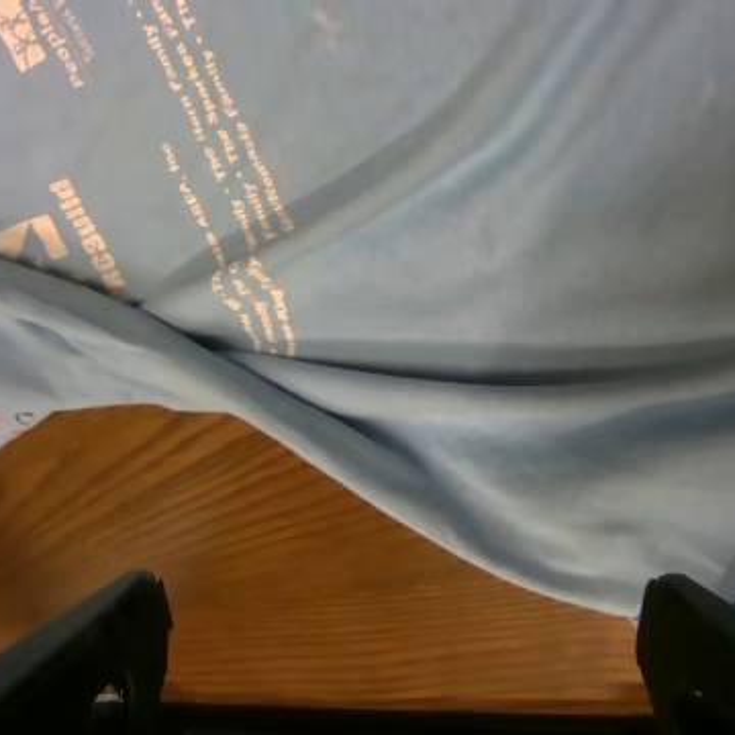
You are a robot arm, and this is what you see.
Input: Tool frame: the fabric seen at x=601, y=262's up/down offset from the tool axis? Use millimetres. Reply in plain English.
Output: 16 millimetres up relative to the gripper axis.
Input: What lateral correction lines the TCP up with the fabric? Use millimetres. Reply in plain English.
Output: Estimate: 60 millimetres right.
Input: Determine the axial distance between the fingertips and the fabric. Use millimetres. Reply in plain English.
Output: Around 124 millimetres to go.
